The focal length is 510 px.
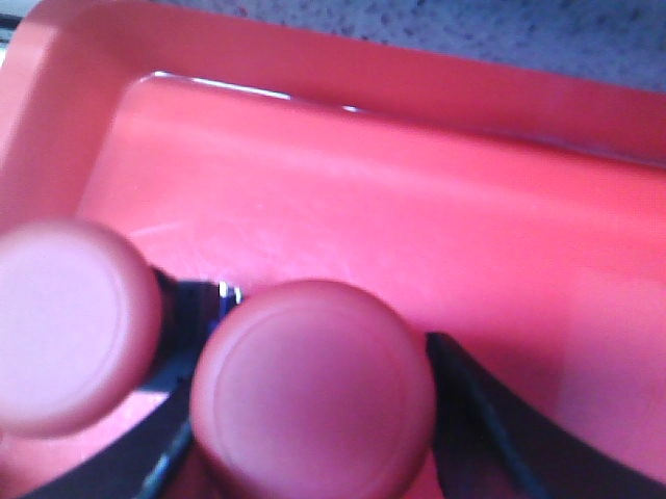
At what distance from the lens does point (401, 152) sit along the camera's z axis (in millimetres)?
173

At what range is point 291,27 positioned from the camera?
137 mm

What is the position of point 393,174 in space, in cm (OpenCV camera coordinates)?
(2.1, -2.1, 17.2)

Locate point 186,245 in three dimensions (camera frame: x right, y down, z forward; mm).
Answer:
(-47, 3, 169)

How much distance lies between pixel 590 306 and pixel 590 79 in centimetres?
7.0

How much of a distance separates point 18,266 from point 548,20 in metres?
0.113

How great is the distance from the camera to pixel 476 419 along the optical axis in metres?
0.084

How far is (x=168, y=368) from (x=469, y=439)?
2.63 inches

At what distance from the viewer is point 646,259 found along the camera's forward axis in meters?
0.162

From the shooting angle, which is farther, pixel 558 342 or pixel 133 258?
pixel 558 342

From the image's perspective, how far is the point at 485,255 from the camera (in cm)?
16.4

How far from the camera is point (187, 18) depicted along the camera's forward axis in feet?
0.479

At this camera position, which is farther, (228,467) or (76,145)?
(76,145)

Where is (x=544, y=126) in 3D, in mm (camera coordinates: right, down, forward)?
(66, -34, 157)

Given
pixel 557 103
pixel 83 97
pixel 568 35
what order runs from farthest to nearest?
1. pixel 83 97
2. pixel 557 103
3. pixel 568 35

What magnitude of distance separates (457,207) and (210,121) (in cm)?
9.0

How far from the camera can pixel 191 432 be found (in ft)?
0.259

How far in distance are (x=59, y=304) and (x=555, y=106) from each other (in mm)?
132

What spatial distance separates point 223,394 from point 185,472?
1.2 cm

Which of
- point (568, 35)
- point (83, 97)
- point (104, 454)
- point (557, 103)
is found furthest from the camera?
point (83, 97)

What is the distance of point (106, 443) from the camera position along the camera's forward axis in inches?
6.10

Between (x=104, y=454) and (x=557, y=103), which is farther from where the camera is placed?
(x=557, y=103)

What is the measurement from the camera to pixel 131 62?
0.178m
